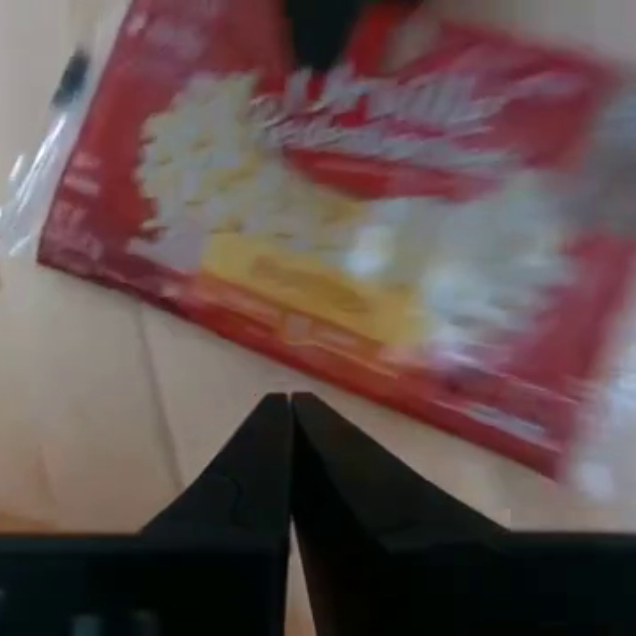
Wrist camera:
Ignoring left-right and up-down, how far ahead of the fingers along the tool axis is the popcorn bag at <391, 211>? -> 7.4 cm
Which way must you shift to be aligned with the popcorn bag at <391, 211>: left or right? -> Right
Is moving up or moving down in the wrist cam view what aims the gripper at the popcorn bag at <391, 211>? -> Up
